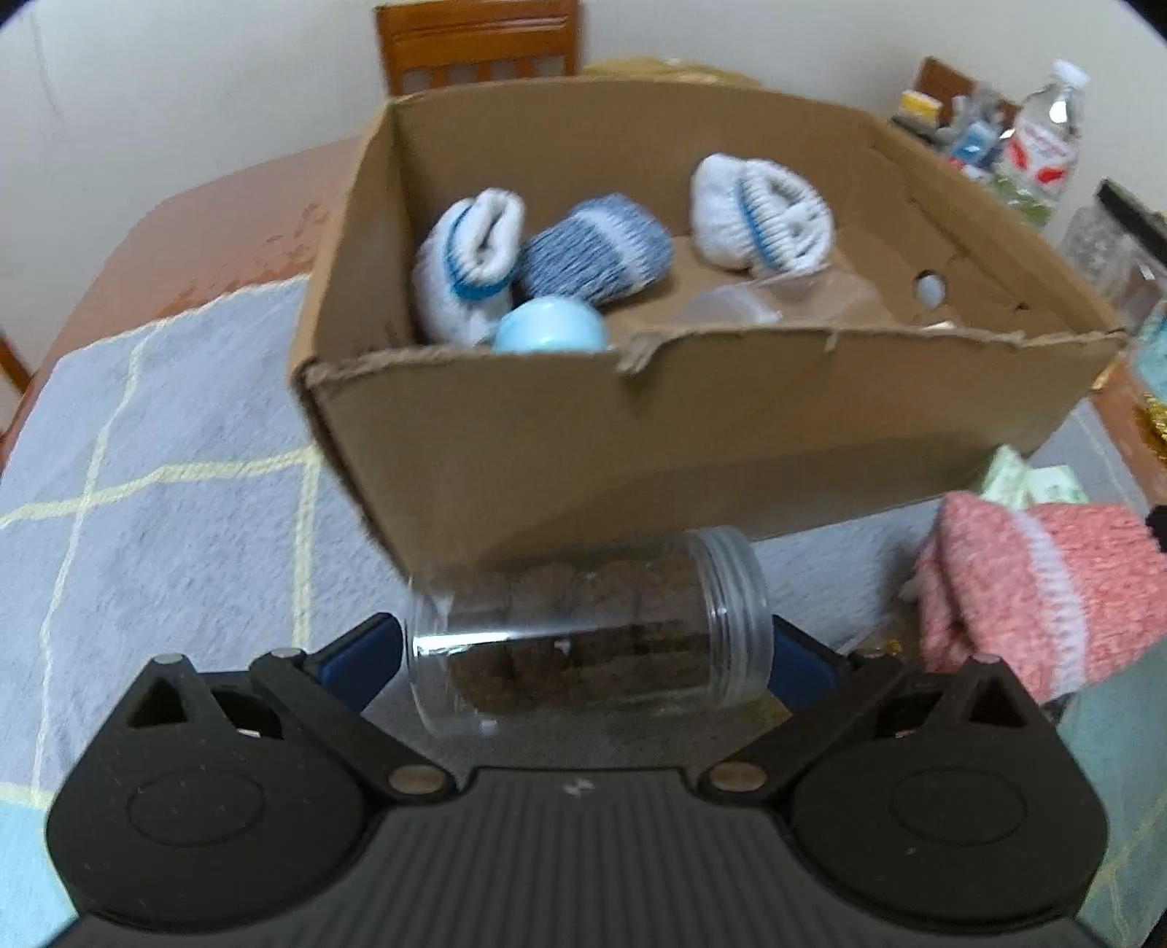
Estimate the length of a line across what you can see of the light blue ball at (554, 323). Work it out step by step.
Physical size ≈ 4.1 cm
Opposite edges: (498, 325), (603, 323)
Size in pixels = √((603 − 498)² + (325 − 323)²) = 105 px
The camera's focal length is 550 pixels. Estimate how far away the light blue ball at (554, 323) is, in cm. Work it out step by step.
Distance from the camera = focal length × physical size / size in pixels = 550 × 4.1 / 105 = 21.5 cm
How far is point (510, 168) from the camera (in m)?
0.26
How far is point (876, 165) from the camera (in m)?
0.26
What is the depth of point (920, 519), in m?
0.20
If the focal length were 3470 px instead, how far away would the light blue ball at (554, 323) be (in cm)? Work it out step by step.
Distance from the camera = focal length × physical size / size in pixels = 3470 × 4.1 / 105 = 135.5 cm
